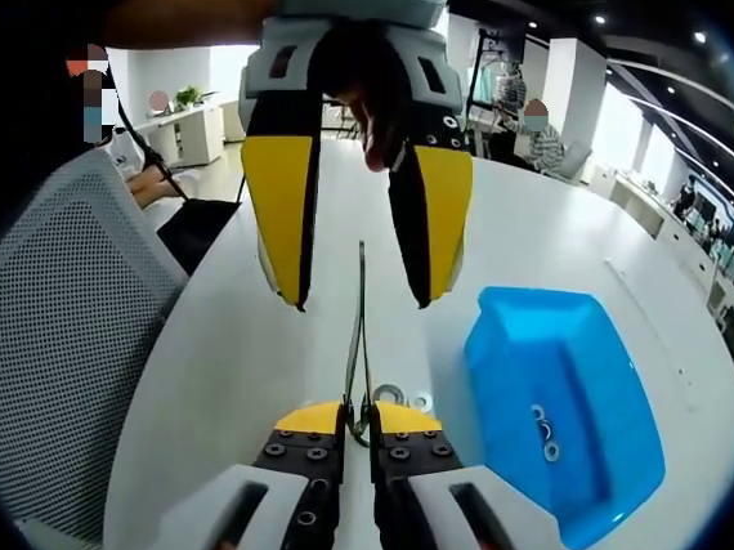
closest between pixel (215, 473) and pixel (235, 129) = pixel (215, 473)
pixel (235, 129) ↔ pixel (213, 162) distance (feet) = 3.1
estimated depth of pixel (155, 182) (feet) = 2.0
pixel (555, 89) camera distance (feet) = 8.3
pixel (432, 275)/pixel (220, 170) farther from lens = pixel (220, 170)
